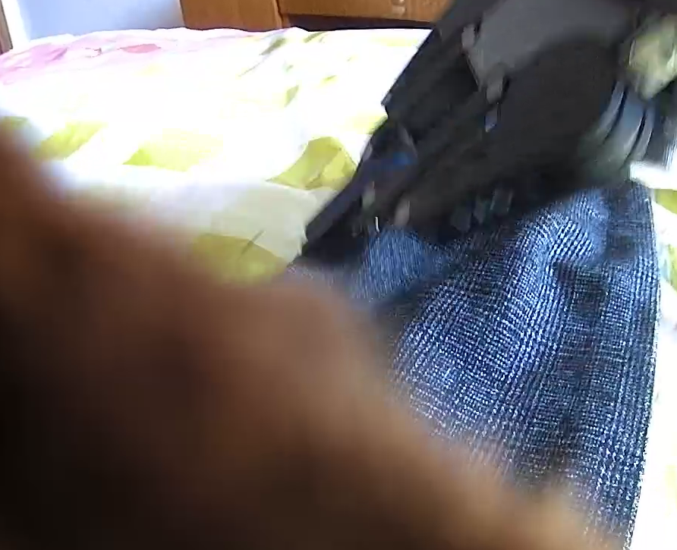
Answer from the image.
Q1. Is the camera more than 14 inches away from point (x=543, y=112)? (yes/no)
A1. no

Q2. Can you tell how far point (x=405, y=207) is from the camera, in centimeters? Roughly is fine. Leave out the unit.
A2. 21

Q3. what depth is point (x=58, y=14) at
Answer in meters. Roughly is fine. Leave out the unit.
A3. 2.36

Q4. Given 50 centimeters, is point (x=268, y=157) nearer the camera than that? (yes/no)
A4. yes

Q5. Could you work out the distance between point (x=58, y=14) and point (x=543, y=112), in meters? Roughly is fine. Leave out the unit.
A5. 2.90

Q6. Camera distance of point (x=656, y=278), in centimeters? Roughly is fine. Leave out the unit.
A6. 23

